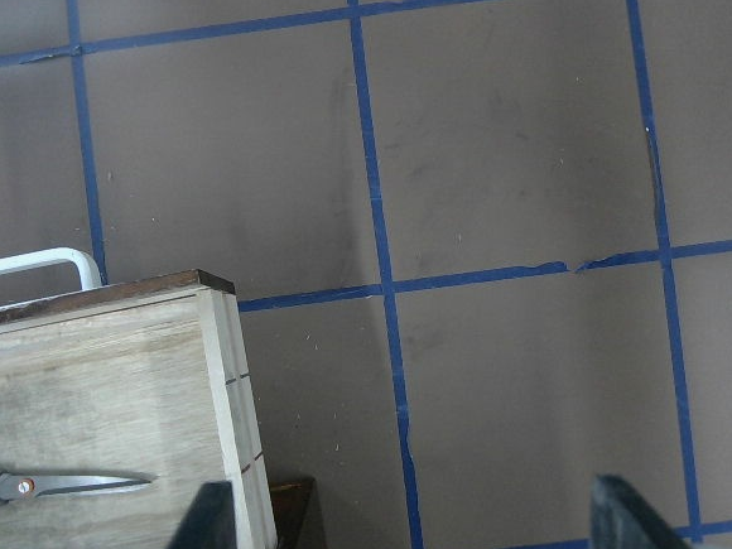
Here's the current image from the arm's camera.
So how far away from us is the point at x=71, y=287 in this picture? 0.500 m
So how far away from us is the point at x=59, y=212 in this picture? 0.500 m
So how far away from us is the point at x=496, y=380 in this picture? 0.496 m
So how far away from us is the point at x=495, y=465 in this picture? 0.495 m
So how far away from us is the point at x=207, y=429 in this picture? 0.384 m
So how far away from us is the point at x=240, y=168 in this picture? 0.499 m
